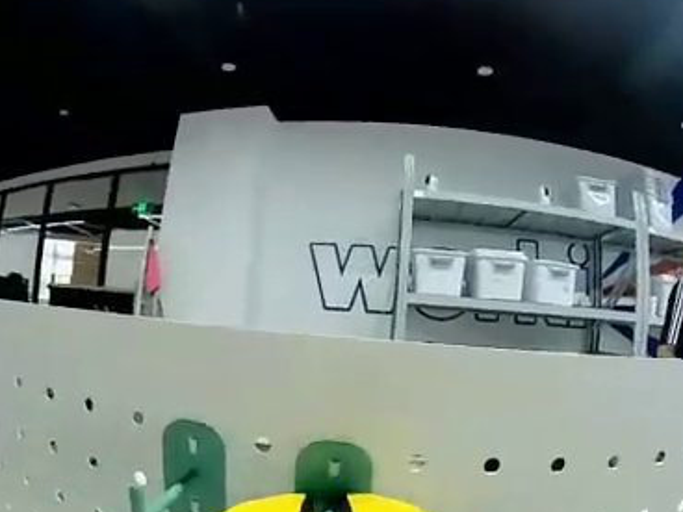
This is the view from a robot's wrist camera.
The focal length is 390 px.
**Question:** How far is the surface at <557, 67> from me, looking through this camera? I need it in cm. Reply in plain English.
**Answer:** Around 198 cm.

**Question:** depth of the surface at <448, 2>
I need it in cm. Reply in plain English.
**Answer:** I'd say 171 cm.

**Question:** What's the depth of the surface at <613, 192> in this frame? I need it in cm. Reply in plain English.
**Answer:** It's 202 cm away.

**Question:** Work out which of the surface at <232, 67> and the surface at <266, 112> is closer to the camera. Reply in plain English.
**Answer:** the surface at <232, 67>

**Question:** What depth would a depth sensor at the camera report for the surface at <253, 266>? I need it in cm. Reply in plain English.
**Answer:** Looks like 260 cm.

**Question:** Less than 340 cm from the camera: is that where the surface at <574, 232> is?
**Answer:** Yes.

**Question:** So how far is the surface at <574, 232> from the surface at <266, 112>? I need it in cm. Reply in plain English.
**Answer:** approx 232 cm

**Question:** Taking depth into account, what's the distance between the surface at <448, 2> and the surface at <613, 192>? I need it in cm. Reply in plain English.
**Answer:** 147 cm

